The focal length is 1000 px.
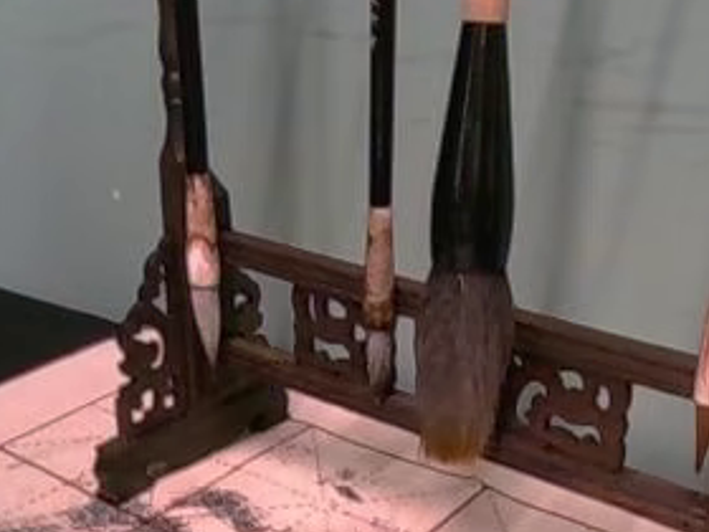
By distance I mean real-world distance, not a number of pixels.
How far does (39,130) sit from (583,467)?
427 mm

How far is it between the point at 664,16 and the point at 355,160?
16.7cm

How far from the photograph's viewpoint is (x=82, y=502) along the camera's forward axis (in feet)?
1.376

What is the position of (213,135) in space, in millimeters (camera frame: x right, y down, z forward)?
(-72, -67, 544)

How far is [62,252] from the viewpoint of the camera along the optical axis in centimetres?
64.6

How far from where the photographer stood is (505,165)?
11.78 inches

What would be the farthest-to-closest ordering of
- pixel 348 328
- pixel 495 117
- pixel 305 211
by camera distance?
pixel 305 211
pixel 348 328
pixel 495 117

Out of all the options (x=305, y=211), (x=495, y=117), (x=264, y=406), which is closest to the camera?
(x=495, y=117)

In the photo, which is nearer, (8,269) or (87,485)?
(87,485)

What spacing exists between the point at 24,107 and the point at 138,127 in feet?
0.307

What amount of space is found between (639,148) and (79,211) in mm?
358

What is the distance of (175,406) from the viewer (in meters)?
0.438

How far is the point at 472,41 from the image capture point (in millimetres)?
289

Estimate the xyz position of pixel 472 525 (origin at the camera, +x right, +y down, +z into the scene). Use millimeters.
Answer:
(48, 106, 395)

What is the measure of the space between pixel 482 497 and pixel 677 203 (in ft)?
0.481

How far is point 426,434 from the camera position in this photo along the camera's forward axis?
32.7cm

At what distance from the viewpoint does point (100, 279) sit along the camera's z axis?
2.073 feet

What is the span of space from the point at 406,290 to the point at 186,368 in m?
0.128

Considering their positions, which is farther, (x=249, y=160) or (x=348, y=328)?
(x=249, y=160)

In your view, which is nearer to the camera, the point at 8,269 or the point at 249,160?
the point at 249,160

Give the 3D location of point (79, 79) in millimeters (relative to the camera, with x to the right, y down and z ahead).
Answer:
(-153, -103, 595)

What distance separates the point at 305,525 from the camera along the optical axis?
399mm

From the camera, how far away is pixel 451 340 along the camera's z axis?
0.310 m
